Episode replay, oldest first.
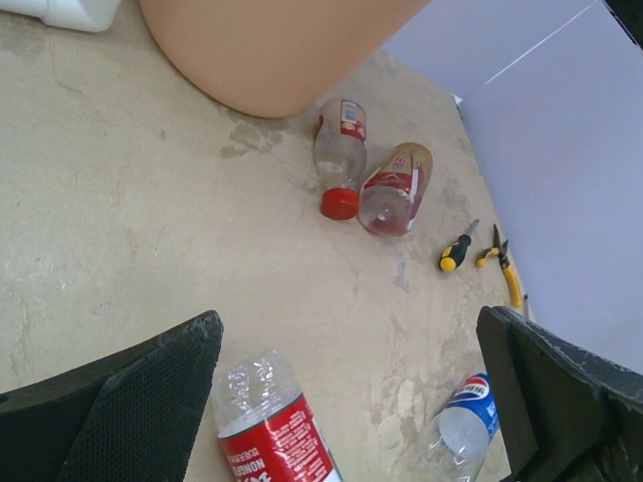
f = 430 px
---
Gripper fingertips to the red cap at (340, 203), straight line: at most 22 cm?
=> No.
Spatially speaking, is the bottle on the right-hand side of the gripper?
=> No.
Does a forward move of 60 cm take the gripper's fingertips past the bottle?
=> Yes.
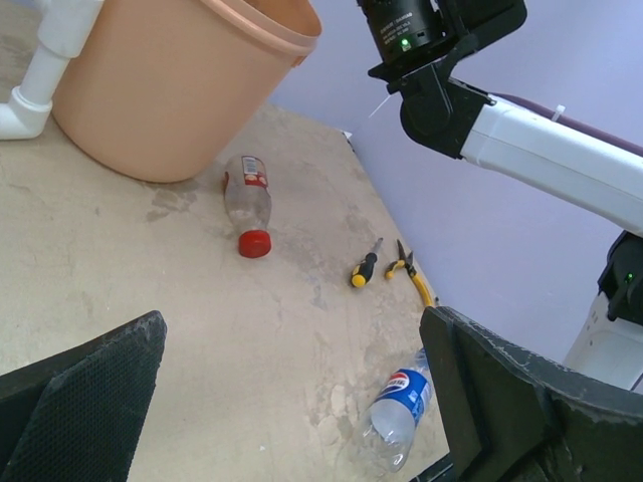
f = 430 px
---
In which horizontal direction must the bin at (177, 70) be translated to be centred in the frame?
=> Right.
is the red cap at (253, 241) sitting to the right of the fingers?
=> No.
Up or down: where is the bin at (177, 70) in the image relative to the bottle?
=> Up.
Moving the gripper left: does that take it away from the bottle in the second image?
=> No.
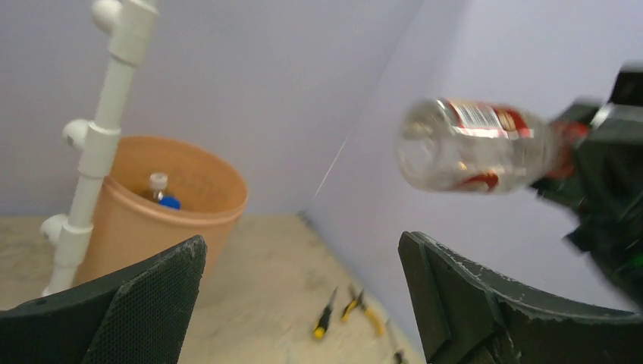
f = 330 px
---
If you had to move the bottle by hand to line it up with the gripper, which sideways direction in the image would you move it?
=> Left.
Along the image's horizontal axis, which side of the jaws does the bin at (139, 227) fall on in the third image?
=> Left.
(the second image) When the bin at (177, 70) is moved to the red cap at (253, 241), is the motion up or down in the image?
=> Down.
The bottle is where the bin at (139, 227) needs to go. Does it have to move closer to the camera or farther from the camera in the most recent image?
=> Closer.
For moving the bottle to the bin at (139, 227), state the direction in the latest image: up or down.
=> Down.
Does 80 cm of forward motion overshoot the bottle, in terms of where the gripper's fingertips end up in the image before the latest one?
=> Yes.
